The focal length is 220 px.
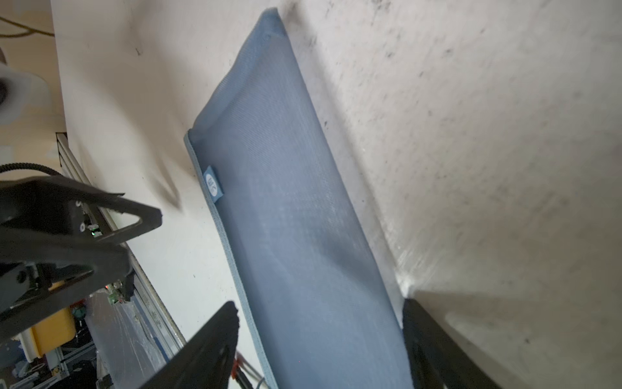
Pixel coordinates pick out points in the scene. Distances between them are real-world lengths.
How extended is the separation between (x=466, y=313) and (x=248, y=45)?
15.9cm

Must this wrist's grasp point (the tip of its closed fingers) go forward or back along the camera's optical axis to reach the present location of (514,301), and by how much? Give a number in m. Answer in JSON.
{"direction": "back", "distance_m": 0.017}

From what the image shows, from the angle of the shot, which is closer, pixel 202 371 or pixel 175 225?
pixel 202 371

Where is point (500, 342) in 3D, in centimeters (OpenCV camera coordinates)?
(7.0, 5.3, 8.2)

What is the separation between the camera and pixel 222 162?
151 millimetres

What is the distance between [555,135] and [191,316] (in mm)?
293

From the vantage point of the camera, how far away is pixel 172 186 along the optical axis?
7.87 inches

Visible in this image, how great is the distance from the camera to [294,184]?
0.12m

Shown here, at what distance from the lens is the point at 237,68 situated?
12.8 cm

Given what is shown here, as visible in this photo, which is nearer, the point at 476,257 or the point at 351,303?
the point at 476,257

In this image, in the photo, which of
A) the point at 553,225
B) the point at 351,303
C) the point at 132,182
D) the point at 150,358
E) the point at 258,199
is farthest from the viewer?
the point at 150,358

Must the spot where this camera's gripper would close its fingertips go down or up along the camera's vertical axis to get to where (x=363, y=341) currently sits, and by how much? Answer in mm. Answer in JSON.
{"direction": "down", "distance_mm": 24}

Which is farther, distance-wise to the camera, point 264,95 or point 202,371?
point 264,95

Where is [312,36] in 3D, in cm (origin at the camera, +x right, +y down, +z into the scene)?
(-0.2, -6.6, 10.0)

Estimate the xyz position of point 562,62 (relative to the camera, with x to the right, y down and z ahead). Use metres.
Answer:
(0.070, -0.034, 0.062)

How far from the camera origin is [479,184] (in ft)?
0.25

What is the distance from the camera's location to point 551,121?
0.214 ft

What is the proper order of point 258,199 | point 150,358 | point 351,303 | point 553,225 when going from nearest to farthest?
point 553,225, point 351,303, point 258,199, point 150,358

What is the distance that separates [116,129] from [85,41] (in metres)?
0.12

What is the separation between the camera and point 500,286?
79 mm

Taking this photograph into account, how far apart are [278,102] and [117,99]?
0.24 m

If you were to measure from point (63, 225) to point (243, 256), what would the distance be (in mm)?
157

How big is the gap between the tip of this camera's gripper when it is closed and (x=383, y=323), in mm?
36

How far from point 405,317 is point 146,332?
1.300 ft

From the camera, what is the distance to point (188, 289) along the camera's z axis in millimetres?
220

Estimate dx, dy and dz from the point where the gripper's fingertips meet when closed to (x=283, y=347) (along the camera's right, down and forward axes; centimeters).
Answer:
(-2.3, 5.0, 5.5)

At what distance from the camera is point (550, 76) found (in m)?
0.06
